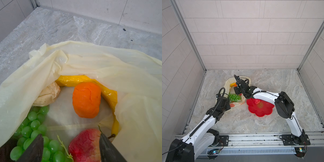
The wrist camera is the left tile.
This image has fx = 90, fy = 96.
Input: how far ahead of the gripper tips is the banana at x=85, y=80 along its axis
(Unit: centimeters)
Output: 11.4 cm
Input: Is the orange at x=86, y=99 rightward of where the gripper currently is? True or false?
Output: True
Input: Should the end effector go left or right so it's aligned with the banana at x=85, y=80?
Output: Right
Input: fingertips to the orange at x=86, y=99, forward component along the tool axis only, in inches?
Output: 2.8 in
